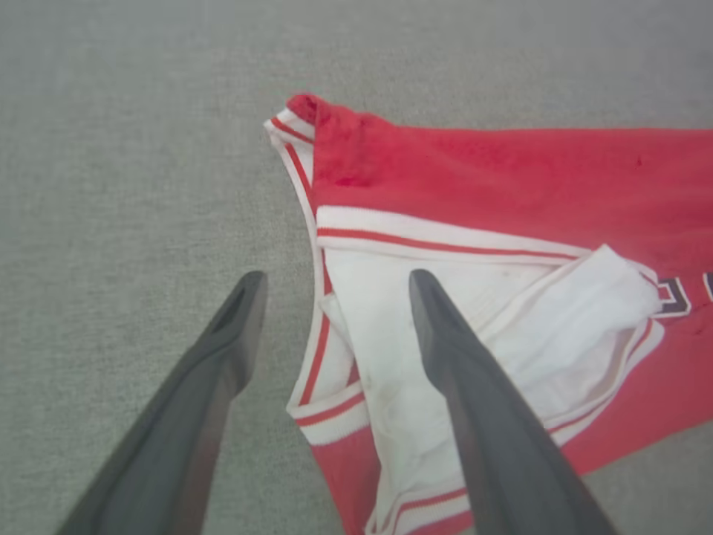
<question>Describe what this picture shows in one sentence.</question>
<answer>A crumpled red and white piece of fabric with striped trim lies on a grey fabric surface, with two dark, blurry gripper fingers in the foreground.</answer>
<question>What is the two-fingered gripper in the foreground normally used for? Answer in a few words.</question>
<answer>Grasping and picking up objects</answer>
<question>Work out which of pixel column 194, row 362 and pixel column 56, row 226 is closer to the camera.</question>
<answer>Pixel column 194, row 362.</answer>
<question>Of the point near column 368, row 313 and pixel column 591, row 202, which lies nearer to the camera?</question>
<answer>The point near column 368, row 313.</answer>
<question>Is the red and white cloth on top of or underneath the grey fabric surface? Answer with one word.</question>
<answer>On</answer>
